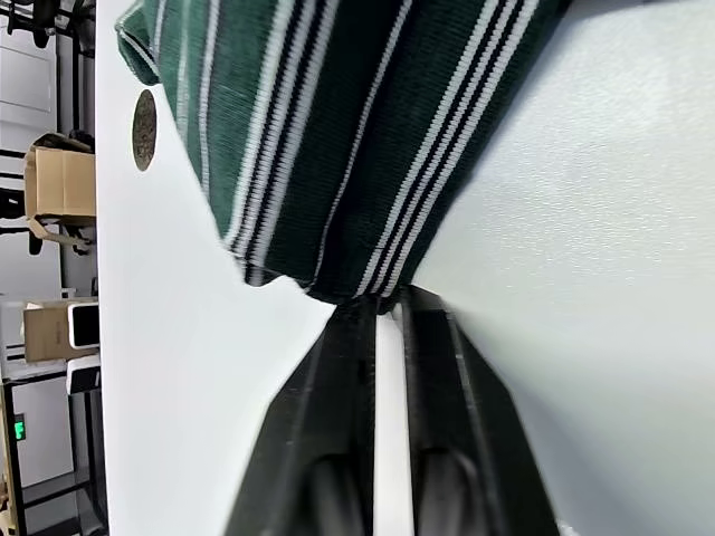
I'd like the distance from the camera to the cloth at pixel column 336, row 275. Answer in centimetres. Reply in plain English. Estimated at 9.6 centimeters.
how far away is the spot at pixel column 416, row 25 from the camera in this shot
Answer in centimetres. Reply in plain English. Depth: 7.2 centimeters.
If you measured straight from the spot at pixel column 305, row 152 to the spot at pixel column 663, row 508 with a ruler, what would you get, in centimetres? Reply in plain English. It comes to 10.9 centimeters.
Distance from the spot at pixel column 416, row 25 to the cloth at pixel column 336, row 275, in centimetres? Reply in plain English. ~6.1 centimeters
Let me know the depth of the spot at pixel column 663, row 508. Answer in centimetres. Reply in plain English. Somewhere near 6.9 centimeters.
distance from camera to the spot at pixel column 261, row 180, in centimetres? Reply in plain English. It's about 8.1 centimeters away.
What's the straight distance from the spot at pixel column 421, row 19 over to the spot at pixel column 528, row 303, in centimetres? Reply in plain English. ~6.7 centimeters
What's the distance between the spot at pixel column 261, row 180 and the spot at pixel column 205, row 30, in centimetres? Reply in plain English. Roughly 3.5 centimeters in a straight line.
